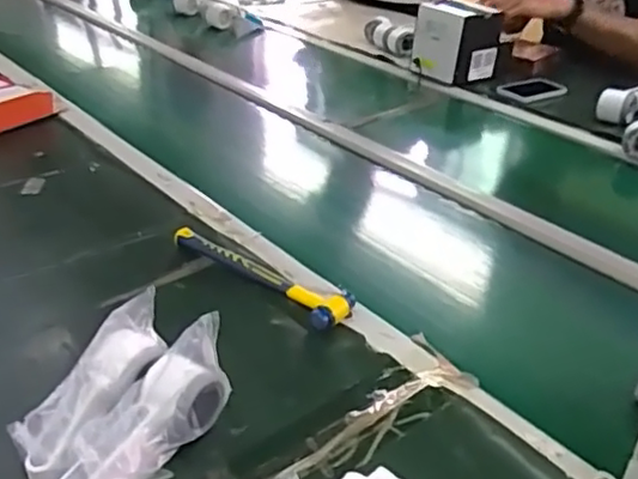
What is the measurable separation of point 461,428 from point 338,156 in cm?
167.4

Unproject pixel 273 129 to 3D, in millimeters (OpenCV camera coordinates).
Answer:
(-150, -359, 2280)

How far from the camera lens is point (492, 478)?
22.51 inches

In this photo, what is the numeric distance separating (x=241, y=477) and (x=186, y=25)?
4.963 ft

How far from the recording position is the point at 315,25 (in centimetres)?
183.8

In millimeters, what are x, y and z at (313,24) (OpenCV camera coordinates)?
(-16, -573, 1856)

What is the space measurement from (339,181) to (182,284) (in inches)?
59.31

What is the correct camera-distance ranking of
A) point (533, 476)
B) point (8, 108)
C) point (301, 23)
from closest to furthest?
point (533, 476), point (8, 108), point (301, 23)

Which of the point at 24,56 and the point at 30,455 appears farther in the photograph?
the point at 24,56

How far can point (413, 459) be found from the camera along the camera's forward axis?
1.930 feet

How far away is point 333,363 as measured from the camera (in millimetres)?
694

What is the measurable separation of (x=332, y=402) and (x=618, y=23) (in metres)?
1.229

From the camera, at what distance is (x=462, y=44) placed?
1.396 meters

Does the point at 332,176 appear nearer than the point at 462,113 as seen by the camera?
No

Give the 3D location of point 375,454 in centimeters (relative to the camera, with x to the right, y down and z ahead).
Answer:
(4.6, 17.8, 58.9)

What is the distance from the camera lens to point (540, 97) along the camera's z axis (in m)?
1.413

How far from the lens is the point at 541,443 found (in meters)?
0.623

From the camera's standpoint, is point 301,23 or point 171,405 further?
point 301,23

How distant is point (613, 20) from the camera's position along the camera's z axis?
153.5cm

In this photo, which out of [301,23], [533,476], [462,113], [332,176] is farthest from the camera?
[332,176]

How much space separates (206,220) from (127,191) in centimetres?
14.5

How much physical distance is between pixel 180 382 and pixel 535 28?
5.285 feet

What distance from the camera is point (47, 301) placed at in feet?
2.536
